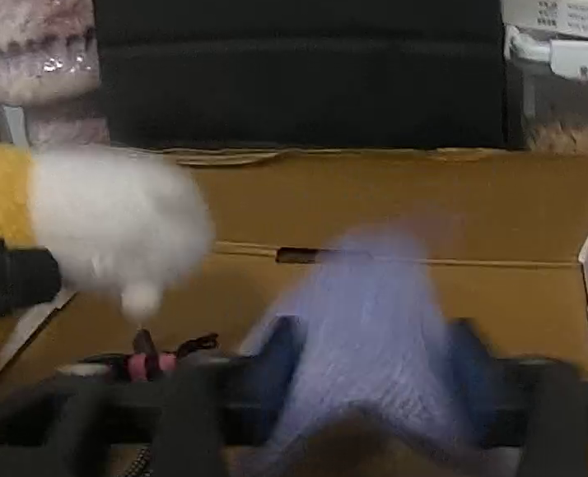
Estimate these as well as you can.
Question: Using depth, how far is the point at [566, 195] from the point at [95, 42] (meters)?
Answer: 0.316

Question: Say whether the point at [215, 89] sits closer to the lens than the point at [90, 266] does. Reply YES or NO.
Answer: NO.

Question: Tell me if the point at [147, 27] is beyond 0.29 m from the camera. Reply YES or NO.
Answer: YES.

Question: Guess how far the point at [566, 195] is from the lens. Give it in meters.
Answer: 0.297

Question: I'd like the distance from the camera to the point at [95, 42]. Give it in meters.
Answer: 0.391

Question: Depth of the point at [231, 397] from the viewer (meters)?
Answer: 0.095

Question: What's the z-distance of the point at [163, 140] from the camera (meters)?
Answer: 0.391

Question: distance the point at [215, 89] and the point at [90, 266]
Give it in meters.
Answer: 0.210

